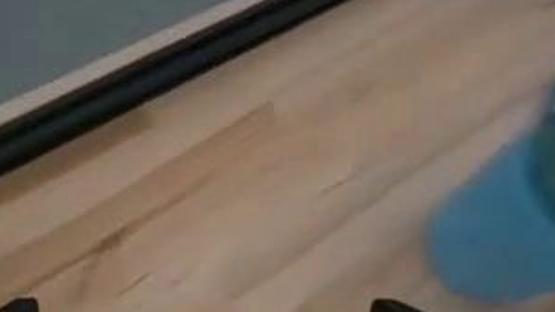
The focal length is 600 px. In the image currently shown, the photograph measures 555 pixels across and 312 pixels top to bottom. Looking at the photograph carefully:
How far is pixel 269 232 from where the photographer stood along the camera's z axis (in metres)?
0.358

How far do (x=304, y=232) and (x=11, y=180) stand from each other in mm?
175

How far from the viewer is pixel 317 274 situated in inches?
14.03

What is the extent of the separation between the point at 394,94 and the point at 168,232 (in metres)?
0.195

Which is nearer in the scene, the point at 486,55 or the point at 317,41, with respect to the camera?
the point at 317,41

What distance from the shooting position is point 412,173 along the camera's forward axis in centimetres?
41.5

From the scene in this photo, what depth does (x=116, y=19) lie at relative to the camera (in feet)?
4.681

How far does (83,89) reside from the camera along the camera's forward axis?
342 mm

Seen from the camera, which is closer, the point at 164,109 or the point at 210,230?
the point at 210,230

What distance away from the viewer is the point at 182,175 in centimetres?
35.6

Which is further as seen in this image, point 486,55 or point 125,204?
point 486,55

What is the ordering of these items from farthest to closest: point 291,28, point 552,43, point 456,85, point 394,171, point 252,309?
point 552,43, point 456,85, point 291,28, point 394,171, point 252,309

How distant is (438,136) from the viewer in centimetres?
43.7

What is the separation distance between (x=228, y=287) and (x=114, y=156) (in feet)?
0.335

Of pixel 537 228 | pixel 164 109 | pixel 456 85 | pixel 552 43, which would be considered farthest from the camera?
pixel 552 43

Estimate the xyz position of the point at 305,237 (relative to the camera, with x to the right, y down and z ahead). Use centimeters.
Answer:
(1.6, 4.9, 36.5)

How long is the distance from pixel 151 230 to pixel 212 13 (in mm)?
156

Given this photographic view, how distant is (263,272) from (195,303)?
4.6 centimetres

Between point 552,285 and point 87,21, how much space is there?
128.1 cm

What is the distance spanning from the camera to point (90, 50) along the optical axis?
53.70 inches

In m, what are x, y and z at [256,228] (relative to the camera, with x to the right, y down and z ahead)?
(-0.013, 0.043, 0.356)

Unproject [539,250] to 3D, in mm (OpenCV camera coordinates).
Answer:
(121, 46, 305)

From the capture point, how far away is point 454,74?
47.0 cm
